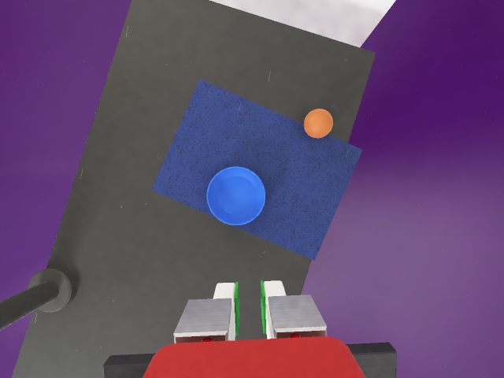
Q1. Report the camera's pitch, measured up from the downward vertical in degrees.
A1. About 0 degrees

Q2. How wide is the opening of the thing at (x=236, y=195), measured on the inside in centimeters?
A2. About 11.2 centimetres

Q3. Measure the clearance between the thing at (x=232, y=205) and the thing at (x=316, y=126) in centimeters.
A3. About 13.3 centimetres

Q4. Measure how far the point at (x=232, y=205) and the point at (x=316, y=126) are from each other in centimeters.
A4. About 22.8 centimetres

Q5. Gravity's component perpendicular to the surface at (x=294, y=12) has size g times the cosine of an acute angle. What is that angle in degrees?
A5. About 90 degrees

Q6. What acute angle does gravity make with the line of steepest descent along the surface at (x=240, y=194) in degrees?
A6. About 90 degrees

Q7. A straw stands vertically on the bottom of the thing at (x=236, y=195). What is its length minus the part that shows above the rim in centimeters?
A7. About 2.8 centimetres

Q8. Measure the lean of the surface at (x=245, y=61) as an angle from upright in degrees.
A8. About 90 degrees

